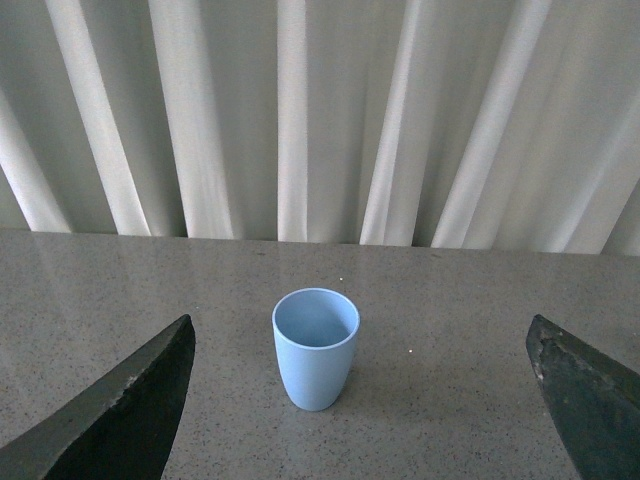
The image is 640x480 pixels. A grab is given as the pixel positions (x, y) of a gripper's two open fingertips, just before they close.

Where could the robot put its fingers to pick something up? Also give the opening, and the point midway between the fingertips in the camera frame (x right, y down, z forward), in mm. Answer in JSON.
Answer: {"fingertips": [[266, 338], [363, 341]], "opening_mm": 90, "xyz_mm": [-4, 87, 368]}

